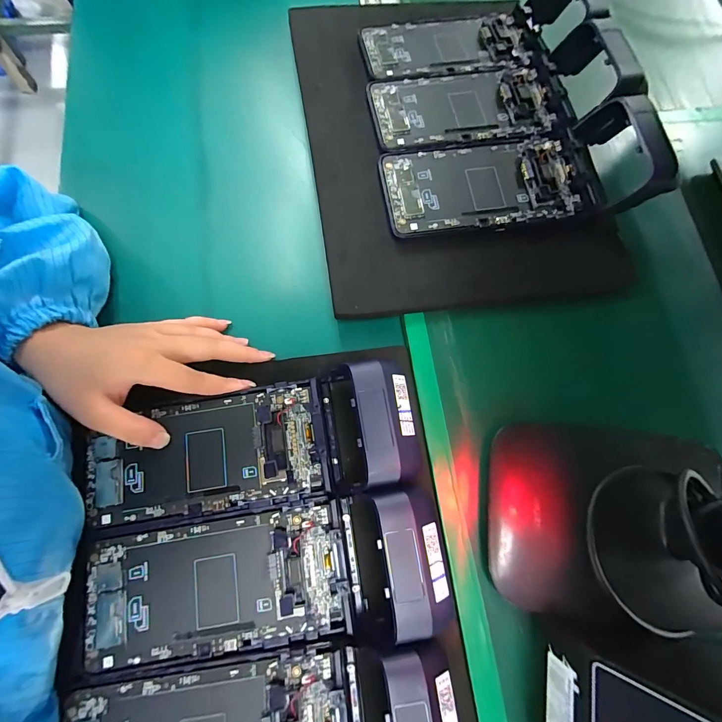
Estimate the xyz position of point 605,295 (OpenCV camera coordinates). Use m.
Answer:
(0.202, -0.054, 0.306)

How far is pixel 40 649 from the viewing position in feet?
0.614

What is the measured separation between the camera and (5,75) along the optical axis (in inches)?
44.77

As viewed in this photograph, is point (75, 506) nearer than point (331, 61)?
Yes

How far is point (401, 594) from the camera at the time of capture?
0.205 meters

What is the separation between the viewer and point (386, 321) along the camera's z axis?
12.37 inches

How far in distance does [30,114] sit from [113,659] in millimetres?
1692

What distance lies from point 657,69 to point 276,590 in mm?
790

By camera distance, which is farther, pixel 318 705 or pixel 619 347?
pixel 619 347

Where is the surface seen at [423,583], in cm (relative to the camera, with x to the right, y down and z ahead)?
(3.5, 12.3, 20.6)

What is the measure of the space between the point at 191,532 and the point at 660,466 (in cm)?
31.2

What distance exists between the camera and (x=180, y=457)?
0.838ft

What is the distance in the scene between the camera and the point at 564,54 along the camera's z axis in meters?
0.339

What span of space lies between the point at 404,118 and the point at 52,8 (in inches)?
61.16

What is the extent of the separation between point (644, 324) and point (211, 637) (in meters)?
0.386

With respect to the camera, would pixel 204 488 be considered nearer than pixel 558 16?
Yes

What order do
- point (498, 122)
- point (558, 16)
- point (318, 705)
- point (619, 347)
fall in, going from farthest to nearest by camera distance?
point (558, 16)
point (498, 122)
point (619, 347)
point (318, 705)

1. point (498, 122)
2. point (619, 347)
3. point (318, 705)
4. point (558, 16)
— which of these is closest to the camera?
point (318, 705)

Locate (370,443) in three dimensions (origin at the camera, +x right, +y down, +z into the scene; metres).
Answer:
(0.006, 0.050, 0.223)

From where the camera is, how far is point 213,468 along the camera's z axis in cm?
25.3

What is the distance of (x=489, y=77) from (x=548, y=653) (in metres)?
0.453

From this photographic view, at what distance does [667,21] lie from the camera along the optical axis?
474 mm

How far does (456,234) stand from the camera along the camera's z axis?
300 millimetres
